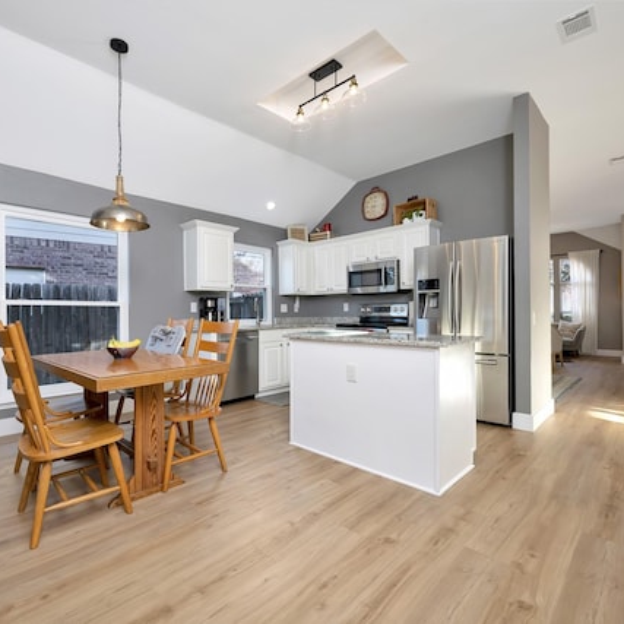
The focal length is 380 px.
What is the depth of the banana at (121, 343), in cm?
262.1
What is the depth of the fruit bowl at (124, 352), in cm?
261.5
